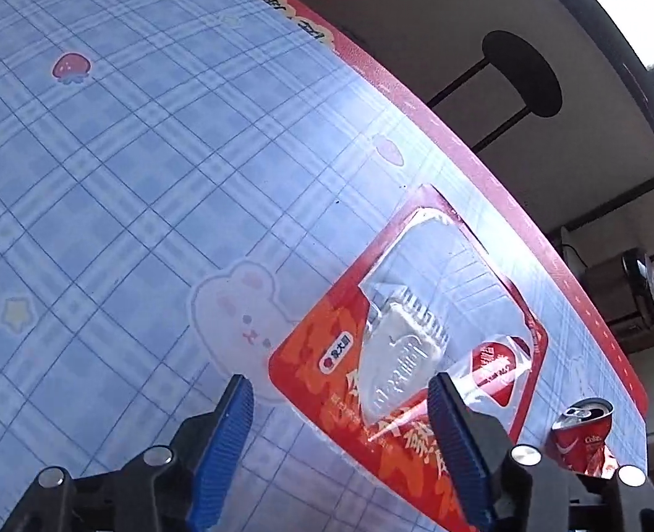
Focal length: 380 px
I'm trying to figure out if the point at <96, 107> or the point at <594, 388> is closer to the camera. Which? Reply in plain English.
The point at <96, 107> is nearer the lens.
I'd like to know which is nearer the camera: the point at <282, 508> or the point at <377, 463>. Reply in plain English.
It looks like the point at <377, 463> is nearer.
Is the point at <245, 466> nearer to the camera than the point at <294, 369>, or the other way round? Reply in plain English.
That's the point at <294, 369>.
How far away does the point at <21, 206> sit from the point where this was shot? No need to be exact. Reply in plain English.
Roughly 5 in.
How far does the point at <594, 388> sit from the point at <282, 508>? No need to be exact. Reply in plain English.
I get 14 in.
